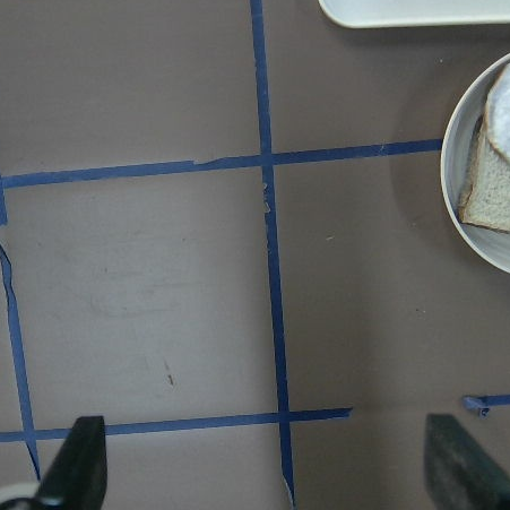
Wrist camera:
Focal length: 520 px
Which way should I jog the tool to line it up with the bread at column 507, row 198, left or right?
right
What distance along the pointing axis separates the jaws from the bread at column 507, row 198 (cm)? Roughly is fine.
29 centimetres
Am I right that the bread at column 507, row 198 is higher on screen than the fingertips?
yes
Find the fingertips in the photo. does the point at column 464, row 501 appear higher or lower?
lower
